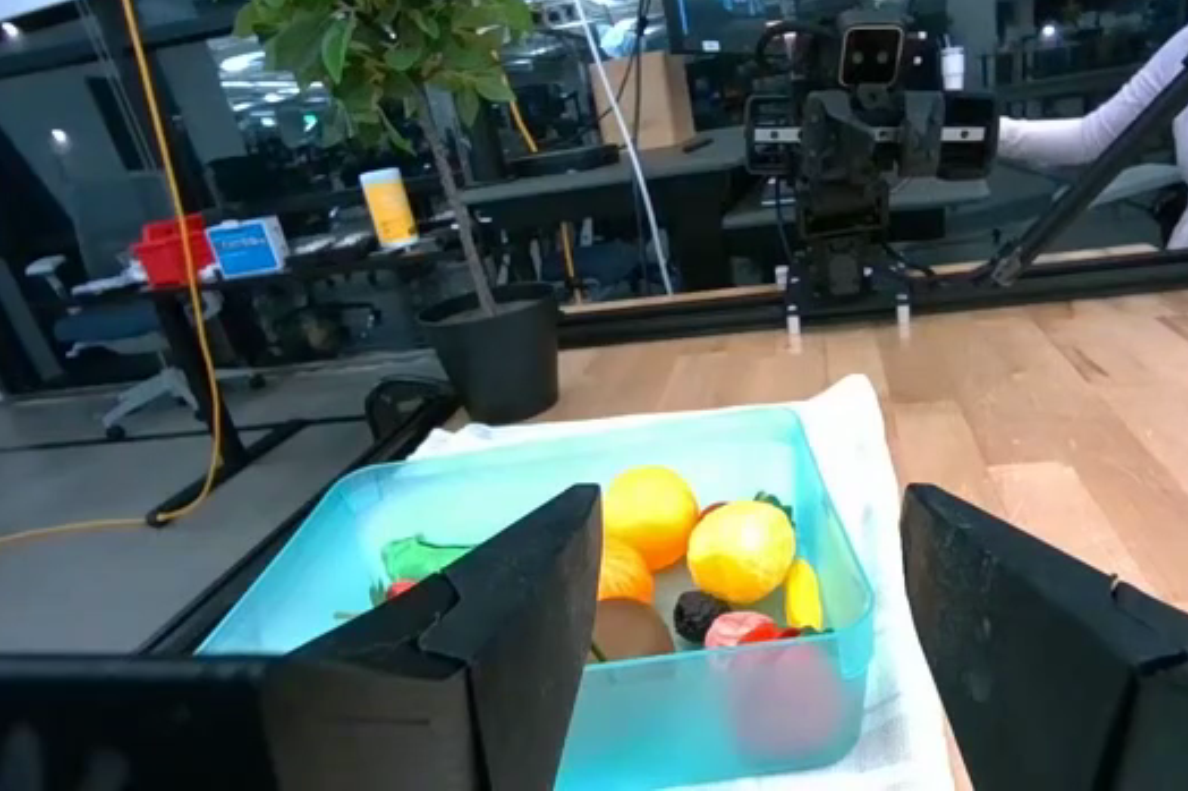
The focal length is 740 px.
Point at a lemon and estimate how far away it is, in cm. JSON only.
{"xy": [740, 545], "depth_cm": 32.4}
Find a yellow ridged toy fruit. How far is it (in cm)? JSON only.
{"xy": [801, 583], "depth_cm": 32.2}
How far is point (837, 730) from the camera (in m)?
0.262
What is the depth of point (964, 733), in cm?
8.6
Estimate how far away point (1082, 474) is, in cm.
42.4
